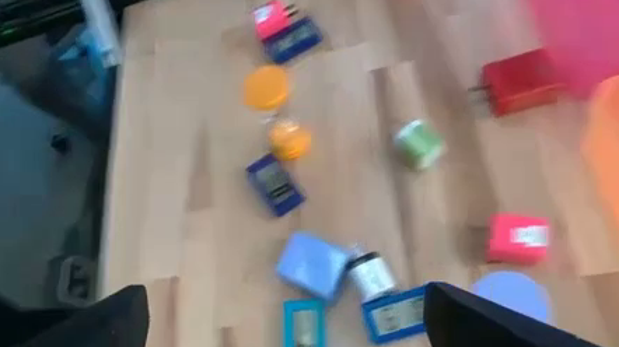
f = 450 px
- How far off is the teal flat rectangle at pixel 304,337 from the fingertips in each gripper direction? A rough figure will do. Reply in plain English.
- 35 mm to the right, 176 mm down and 237 mm forward, relative to the hand.
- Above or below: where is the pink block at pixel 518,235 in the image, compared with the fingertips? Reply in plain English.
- The pink block at pixel 518,235 appears above the fingertips in the image.
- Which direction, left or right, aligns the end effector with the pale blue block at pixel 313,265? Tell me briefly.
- Right, no doubt.
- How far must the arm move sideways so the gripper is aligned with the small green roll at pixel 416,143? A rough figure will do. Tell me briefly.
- Best guess: 138 mm to the right.
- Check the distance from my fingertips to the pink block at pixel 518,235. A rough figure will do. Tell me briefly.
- About 310 mm.
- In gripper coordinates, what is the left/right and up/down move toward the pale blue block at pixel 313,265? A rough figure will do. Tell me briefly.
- Go 43 mm to the right and 120 mm down.
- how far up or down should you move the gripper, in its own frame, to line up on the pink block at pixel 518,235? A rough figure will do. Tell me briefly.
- It's 77 mm down in the gripper's frame.
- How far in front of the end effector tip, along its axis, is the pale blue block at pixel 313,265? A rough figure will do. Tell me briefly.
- About 264 mm.
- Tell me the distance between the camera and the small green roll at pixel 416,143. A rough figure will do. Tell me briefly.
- It's about 410 mm away.
